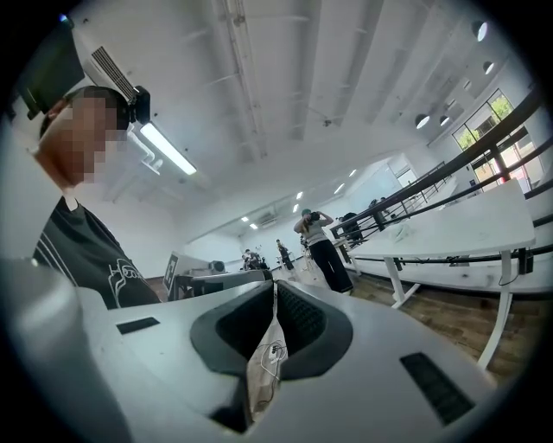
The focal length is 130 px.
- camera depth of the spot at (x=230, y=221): 315 centimeters
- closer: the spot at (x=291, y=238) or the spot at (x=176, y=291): the spot at (x=176, y=291)
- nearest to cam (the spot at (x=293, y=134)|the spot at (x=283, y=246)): the spot at (x=293, y=134)
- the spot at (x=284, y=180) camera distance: 330 centimeters
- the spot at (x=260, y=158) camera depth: 332 centimeters
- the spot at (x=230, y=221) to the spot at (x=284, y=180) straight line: 175 centimeters
